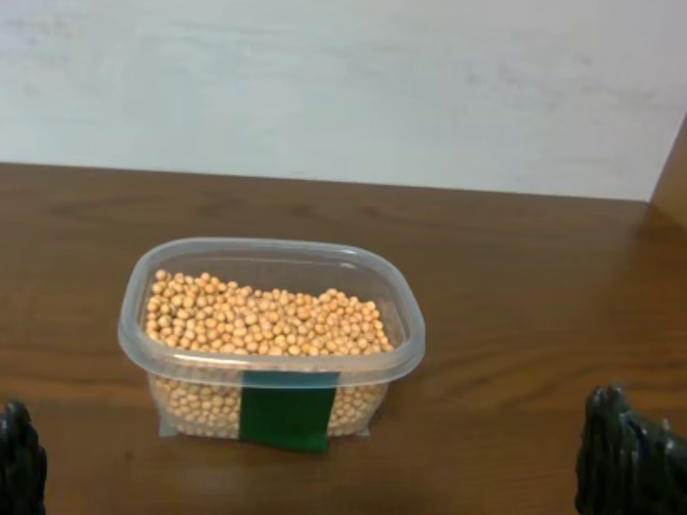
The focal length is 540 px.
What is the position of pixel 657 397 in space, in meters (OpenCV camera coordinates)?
(0.217, 0.097, 0.390)

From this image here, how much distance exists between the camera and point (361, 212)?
0.577m

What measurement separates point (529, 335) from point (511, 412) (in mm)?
94

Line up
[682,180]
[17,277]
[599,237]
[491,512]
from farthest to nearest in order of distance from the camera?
[682,180], [599,237], [17,277], [491,512]

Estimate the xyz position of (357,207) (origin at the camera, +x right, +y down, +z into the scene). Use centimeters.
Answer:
(1.4, -5.4, 58.8)

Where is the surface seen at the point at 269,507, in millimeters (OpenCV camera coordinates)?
(-37, 124, 264)

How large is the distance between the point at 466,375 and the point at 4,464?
32.9 cm

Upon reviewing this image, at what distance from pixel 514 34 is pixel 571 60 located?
7.7cm

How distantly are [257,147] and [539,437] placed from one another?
16.11 inches

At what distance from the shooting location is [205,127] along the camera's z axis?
0.576m

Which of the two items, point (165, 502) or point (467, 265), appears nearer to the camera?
point (165, 502)

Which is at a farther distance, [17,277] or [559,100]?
[559,100]

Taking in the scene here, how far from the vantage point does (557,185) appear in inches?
27.36

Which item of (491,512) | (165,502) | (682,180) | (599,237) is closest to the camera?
(165,502)

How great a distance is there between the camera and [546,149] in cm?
66.6

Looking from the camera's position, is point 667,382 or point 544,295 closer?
point 667,382

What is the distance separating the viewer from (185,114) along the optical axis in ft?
1.852

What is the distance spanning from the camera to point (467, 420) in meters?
0.338

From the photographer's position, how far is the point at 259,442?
296 mm

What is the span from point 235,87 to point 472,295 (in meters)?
0.319

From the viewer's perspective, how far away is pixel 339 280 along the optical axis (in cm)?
35.2

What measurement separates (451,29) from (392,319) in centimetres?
38.2

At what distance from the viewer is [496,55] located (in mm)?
596
